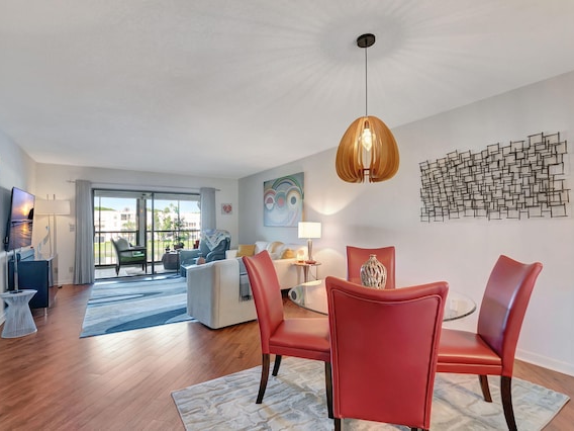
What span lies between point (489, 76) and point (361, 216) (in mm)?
2225

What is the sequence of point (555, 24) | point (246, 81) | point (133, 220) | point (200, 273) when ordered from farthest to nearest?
point (133, 220) → point (200, 273) → point (246, 81) → point (555, 24)

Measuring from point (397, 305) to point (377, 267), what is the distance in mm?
806

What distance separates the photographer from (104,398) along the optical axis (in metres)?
2.08

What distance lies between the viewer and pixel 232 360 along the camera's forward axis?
8.74 feet

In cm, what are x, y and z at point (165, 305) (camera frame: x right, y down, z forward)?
(-184, 135, 448)

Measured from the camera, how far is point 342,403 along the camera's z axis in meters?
1.43

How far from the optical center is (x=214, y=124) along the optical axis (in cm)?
360

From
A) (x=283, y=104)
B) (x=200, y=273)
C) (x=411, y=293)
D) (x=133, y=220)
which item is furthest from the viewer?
(x=133, y=220)

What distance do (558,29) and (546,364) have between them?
102 inches

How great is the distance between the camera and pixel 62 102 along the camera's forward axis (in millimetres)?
2916

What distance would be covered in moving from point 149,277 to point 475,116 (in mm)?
6720

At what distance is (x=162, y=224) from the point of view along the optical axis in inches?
292

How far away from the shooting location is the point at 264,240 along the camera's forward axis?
681cm

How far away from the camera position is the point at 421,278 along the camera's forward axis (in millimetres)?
3449

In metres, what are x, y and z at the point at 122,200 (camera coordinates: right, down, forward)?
(-3.87, -0.35, 6.98)

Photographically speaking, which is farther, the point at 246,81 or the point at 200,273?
the point at 200,273

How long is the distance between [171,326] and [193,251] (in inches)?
138

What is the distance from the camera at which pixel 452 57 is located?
7.10 ft

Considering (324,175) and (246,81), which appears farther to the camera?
(324,175)

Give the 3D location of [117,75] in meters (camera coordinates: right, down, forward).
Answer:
(-1.36, -1.13, 2.38)

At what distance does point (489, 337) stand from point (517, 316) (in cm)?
28

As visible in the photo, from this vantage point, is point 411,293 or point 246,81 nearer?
point 411,293
